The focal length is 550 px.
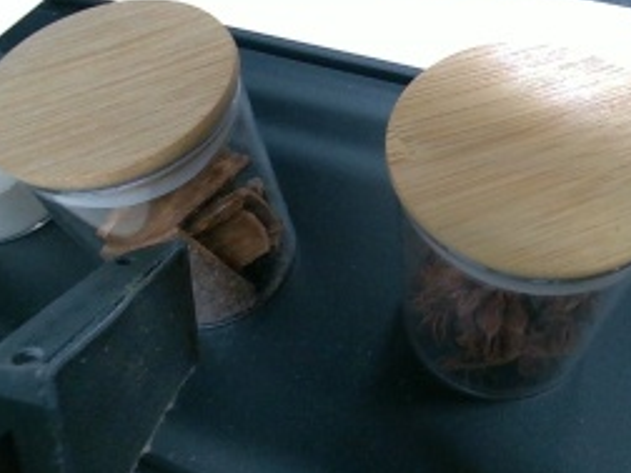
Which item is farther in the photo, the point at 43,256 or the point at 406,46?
the point at 406,46

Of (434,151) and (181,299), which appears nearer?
(181,299)

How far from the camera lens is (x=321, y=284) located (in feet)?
0.670

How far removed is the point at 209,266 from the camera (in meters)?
0.175

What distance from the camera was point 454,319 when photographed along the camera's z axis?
0.138m

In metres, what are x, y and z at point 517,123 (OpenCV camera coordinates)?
(0.047, -0.026, 0.120)

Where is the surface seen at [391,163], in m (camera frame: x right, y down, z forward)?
(0.017, -0.016, 0.120)

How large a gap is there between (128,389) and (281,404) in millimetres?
111

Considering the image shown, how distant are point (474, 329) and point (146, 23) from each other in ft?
0.403

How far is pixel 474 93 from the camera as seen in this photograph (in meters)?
0.128

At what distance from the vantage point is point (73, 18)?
164 mm

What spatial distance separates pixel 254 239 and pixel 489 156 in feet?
0.290

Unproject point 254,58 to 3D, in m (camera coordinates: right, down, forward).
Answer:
(-0.030, -0.090, 0.279)

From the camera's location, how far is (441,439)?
0.548 feet

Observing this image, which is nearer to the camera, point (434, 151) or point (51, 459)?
point (51, 459)

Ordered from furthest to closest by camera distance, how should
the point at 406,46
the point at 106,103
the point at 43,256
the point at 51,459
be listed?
the point at 406,46 → the point at 43,256 → the point at 106,103 → the point at 51,459

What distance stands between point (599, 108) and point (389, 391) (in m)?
0.108

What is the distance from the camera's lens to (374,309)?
19.5 cm

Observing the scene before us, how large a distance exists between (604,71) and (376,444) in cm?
12.6

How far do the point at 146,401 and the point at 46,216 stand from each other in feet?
0.595

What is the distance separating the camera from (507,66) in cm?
13.1

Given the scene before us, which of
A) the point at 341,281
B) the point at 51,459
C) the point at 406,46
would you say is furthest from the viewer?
the point at 406,46

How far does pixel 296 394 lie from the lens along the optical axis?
0.184 m
